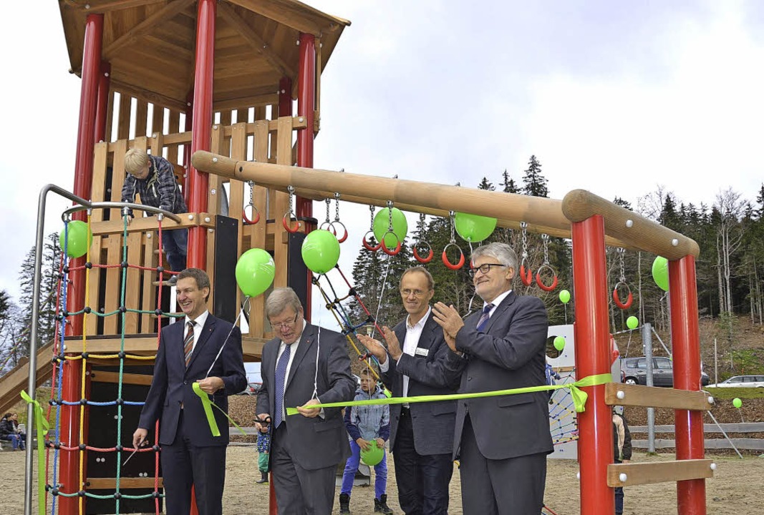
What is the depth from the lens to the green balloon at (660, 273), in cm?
523.0
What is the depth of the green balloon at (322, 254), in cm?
525.4
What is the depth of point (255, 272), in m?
5.418
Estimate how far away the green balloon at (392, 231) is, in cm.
532.4
